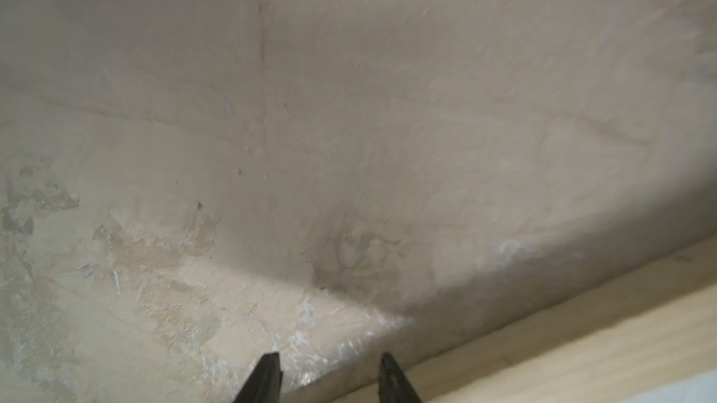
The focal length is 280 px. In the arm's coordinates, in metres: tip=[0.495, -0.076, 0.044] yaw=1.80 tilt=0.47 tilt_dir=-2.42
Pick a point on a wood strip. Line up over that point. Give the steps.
Wood strip: pixel (657, 327)
Spot straight below the gripper: (340, 330)
Gap right in the picture ≈ 0.094 m
Gap up in the picture ≈ 0.020 m
Picture right, in the arm's axes = (cos(yaw), sin(yaw)) = (cos(1.80), sin(1.80)) = (-0.227, 0.974)
Picture up, in the arm's axes = (-sin(yaw), cos(yaw)) = (-0.974, -0.227)
Move = gap right × picture right + gap up × picture up = 0.094 × (-0.227, 0.974) + 0.020 × (-0.974, -0.227) = (-0.041, 0.087) m
New position = tip + move = (0.495, -0.076) + (-0.041, 0.087) = (0.454, 0.011) m
Distance to move = √((-0.041)² + 0.087²) = 0.096 m
Lined up to begin with (within 0.02 m)? 0.096 ≥ 0.02, so no
